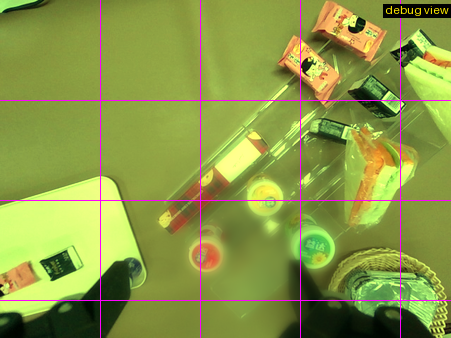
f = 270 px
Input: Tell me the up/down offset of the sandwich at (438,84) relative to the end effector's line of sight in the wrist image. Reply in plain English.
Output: Around 139 mm up, I think.
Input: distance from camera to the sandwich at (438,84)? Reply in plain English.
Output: Around 355 mm.
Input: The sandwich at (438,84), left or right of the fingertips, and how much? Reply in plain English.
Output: That's 286 mm to the right.
